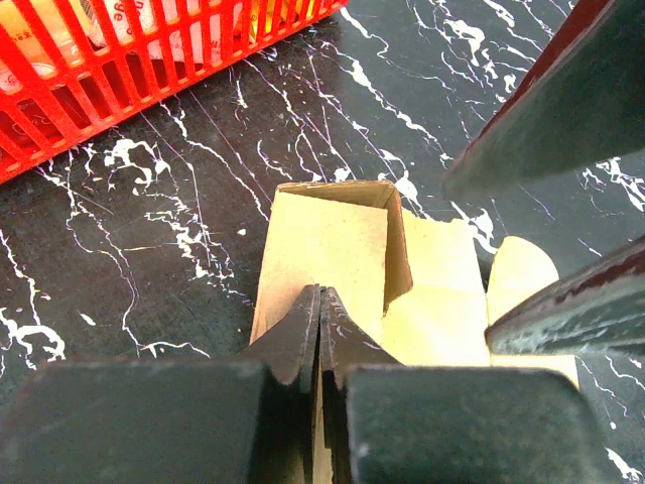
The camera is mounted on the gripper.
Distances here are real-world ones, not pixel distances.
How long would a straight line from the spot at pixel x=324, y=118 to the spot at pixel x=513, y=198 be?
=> about 156 millimeters
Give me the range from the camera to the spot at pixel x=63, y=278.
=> about 230 millimeters
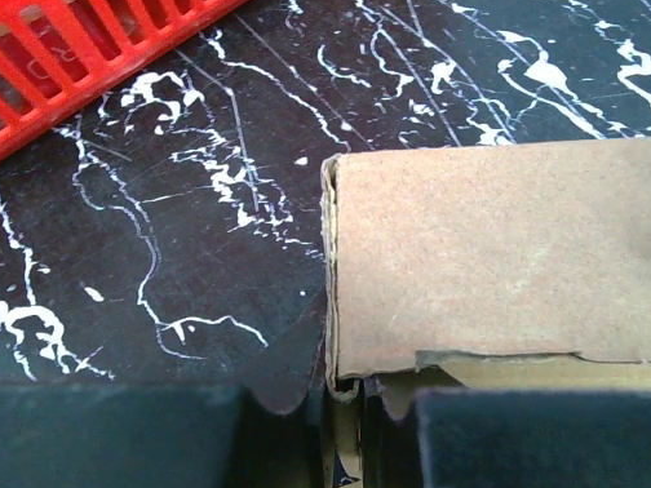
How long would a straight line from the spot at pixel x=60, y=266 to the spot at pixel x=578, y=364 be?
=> about 205 millimeters
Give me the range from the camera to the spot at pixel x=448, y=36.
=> about 249 millimeters
